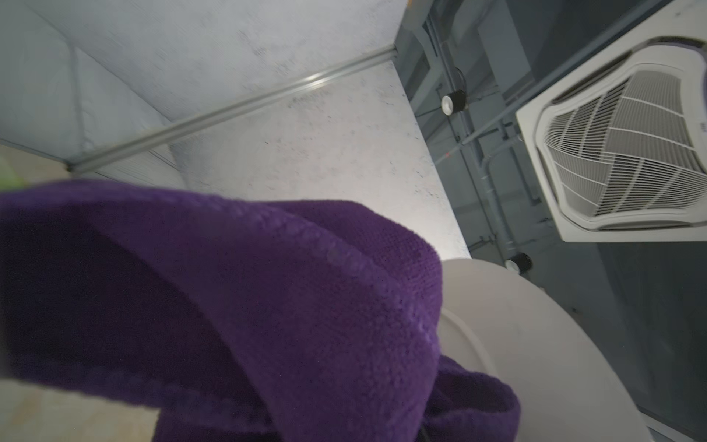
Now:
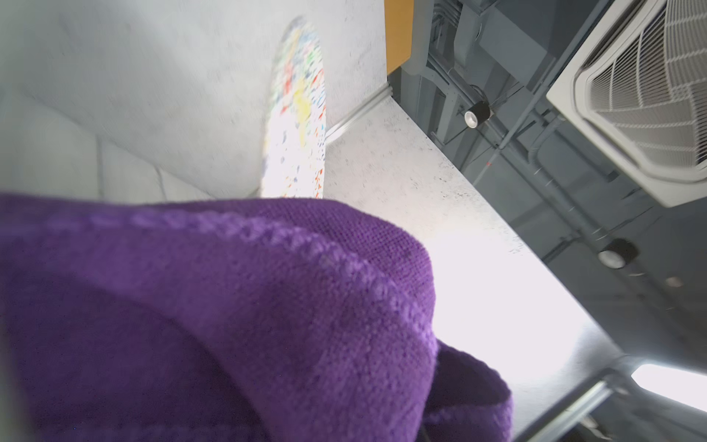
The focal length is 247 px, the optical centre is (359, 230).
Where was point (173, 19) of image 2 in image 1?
out of view
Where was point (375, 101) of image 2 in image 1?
[375, 61]
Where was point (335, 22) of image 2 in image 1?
out of view
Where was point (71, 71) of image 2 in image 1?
out of view
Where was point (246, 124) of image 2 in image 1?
[218, 30]
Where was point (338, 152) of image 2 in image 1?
[322, 103]
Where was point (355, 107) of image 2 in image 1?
[353, 58]
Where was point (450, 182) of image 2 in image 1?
[424, 178]
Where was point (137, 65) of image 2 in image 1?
out of view
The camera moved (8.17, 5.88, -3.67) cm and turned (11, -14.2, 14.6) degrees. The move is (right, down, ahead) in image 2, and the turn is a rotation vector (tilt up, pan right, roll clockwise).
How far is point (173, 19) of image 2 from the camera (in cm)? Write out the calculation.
In image 1: out of view, so can't triangulate
Depth by eye ≈ 41.6 cm
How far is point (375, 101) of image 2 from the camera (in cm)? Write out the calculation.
In image 1: (375, 61)
Lens distortion: small, but non-square pixels can throw off triangulation
Depth by eye ≈ 83.1 cm
